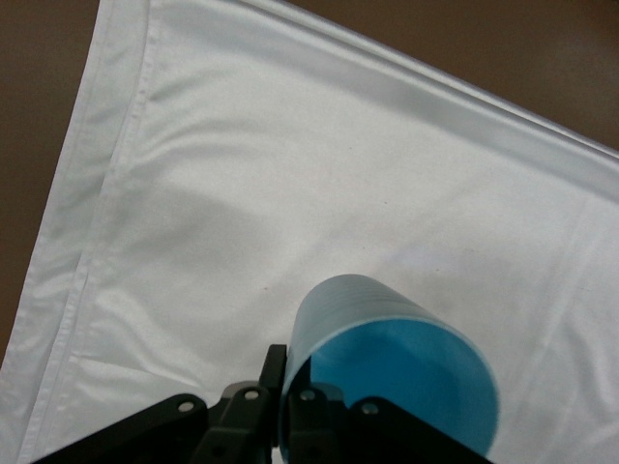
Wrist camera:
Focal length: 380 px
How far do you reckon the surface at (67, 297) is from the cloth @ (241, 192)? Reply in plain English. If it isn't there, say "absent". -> About 19.4 cm, straight-line.
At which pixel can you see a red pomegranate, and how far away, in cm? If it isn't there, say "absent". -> absent
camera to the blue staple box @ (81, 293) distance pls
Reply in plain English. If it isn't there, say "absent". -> absent
